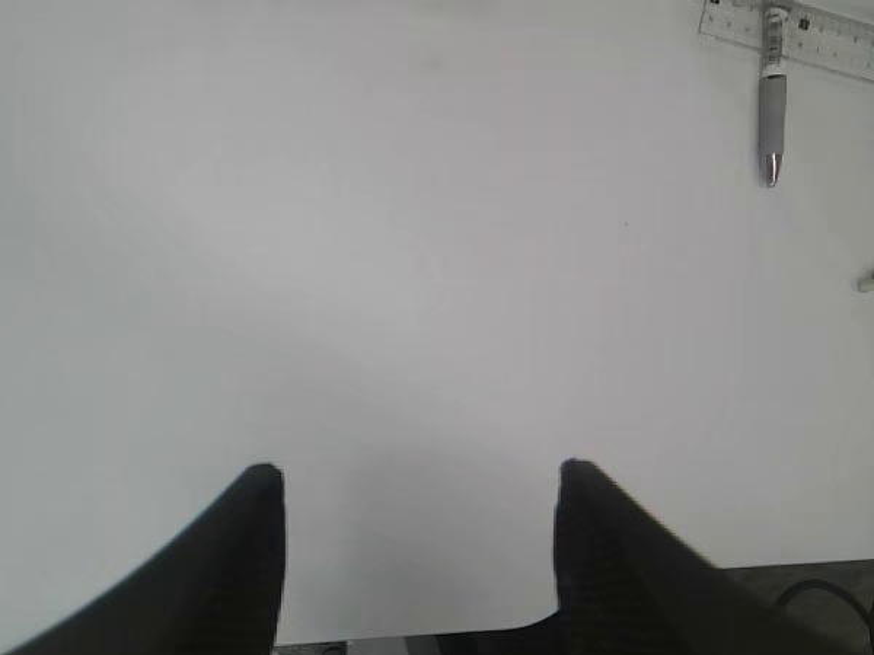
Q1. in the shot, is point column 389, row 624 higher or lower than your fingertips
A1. lower

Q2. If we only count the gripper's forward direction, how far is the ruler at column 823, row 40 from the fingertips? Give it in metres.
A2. 0.303 metres

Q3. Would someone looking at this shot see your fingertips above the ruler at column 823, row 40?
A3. no

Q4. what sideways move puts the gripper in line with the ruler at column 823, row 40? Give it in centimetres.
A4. right: 21.1 centimetres

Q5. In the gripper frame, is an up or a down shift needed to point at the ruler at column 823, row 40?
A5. up

